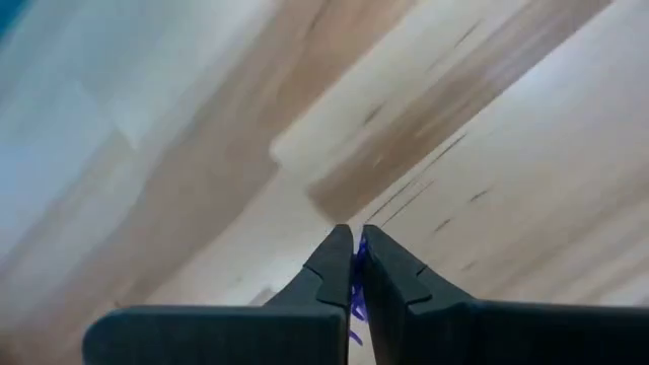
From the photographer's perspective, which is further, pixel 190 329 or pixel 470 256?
pixel 470 256

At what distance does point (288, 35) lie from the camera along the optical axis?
127 mm

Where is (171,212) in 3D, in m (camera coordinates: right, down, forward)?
(-0.070, 0.012, 0.148)

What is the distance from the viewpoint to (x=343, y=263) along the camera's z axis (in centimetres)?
7.7

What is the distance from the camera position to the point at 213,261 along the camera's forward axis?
5.80 inches

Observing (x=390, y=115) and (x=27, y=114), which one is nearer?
(x=390, y=115)

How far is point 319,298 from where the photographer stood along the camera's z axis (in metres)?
0.06

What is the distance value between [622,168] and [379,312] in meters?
0.10

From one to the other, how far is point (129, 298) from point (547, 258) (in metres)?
0.18

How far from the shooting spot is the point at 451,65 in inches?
4.61

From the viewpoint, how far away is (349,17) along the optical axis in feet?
0.40

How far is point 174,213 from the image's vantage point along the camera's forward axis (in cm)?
14.8

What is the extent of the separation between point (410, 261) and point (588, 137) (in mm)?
85

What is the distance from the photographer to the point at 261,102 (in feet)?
0.44

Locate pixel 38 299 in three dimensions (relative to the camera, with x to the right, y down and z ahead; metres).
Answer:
(-0.152, 0.060, 0.171)

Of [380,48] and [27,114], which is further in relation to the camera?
[27,114]

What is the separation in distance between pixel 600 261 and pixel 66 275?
236mm
